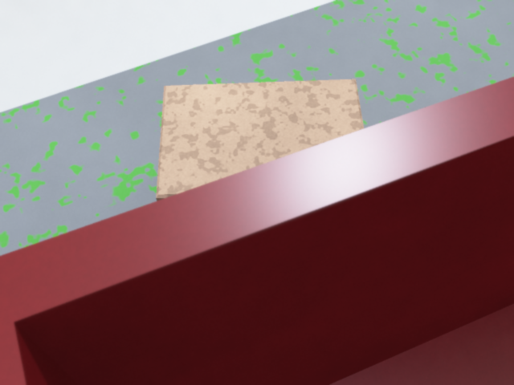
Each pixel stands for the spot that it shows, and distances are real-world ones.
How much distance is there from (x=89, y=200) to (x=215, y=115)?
0.226ft

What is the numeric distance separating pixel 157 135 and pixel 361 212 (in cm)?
16.6

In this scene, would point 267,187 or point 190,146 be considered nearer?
point 267,187

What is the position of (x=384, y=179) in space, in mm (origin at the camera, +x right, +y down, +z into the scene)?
(19, -2, 86)

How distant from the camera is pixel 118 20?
164.5cm

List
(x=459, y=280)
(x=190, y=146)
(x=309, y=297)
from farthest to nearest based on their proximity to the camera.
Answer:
(x=190, y=146), (x=459, y=280), (x=309, y=297)

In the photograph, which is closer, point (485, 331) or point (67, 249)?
point (67, 249)

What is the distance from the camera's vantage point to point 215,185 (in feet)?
0.28

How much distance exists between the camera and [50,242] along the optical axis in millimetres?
81

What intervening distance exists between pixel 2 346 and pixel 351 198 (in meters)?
0.05

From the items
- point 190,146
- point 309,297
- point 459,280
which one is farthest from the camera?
point 190,146

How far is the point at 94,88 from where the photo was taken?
0.26 meters

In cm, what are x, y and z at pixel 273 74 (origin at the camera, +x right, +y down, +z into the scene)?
(0.7, -5.3, 26.2)

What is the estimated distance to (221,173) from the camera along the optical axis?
0.18m

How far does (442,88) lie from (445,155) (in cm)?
18.0

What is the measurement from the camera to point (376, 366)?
18.7 cm

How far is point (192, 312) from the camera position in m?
0.10

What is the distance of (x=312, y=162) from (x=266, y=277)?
21mm

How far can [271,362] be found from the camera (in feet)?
0.45

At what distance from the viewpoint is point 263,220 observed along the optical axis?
8.3 cm

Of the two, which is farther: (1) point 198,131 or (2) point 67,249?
(1) point 198,131

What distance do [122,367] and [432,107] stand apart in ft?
0.23

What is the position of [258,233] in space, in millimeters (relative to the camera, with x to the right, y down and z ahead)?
(0, 6, 82)
